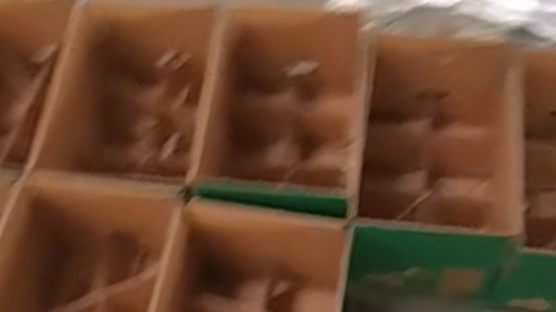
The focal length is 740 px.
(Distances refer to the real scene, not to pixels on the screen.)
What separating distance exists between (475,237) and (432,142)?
34.7cm

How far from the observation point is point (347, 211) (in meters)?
1.24

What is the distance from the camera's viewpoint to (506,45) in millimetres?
1357

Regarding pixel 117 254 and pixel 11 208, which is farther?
pixel 117 254

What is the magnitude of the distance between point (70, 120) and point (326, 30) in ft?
1.90

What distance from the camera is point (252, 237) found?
4.225ft

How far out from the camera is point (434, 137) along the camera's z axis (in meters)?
1.50

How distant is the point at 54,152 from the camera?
1676mm

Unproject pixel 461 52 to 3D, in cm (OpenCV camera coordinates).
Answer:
(35.0, -19.9, 139.4)

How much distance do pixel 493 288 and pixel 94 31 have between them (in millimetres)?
951

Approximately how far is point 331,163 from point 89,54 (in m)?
0.56

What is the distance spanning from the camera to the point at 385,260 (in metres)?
1.32

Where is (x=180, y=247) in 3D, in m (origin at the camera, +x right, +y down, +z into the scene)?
(-0.168, 0.159, 1.317)

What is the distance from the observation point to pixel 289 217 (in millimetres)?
1263

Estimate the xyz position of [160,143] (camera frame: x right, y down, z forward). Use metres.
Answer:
(-0.245, -0.027, 1.601)

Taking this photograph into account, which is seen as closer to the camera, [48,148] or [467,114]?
[467,114]

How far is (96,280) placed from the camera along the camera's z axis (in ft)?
4.83

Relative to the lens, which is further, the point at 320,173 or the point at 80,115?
the point at 80,115

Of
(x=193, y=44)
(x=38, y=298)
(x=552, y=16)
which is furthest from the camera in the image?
(x=193, y=44)

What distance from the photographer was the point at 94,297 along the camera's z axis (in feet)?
4.43

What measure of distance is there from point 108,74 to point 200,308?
587 mm

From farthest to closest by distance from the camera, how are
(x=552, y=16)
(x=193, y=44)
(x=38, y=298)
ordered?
(x=193, y=44)
(x=38, y=298)
(x=552, y=16)

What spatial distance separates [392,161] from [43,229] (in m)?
0.69
